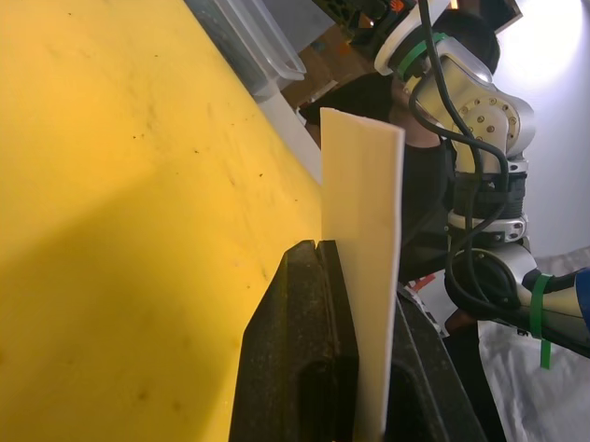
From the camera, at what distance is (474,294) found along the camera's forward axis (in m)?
0.358

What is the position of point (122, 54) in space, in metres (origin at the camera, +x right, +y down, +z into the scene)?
(-0.103, -0.099, 0.218)

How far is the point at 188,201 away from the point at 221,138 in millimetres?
93

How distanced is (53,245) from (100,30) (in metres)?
0.155

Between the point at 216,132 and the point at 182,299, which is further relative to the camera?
the point at 216,132

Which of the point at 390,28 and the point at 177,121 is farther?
the point at 390,28

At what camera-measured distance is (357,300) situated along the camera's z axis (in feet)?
0.203

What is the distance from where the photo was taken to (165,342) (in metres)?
0.134

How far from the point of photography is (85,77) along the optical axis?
0.178 metres

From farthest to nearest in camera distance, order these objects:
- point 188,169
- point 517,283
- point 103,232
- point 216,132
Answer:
point 517,283 > point 216,132 > point 188,169 > point 103,232

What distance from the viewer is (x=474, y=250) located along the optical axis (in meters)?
0.361

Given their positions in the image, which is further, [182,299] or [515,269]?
[515,269]

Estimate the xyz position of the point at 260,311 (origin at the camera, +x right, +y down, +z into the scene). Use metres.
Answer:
(-0.006, 0.017, 0.068)

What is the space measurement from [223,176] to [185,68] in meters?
0.106

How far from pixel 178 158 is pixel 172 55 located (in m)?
0.117

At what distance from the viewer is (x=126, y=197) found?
15.9 cm

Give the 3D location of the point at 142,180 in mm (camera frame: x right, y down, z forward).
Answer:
(-72, -19, 173)

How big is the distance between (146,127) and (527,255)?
352 millimetres

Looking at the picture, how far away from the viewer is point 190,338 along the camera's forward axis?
145mm

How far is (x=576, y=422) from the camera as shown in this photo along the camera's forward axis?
634 millimetres

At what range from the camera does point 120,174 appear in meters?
0.163

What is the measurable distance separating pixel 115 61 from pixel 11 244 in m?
0.140

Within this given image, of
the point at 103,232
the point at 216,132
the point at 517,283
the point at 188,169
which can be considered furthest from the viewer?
the point at 517,283
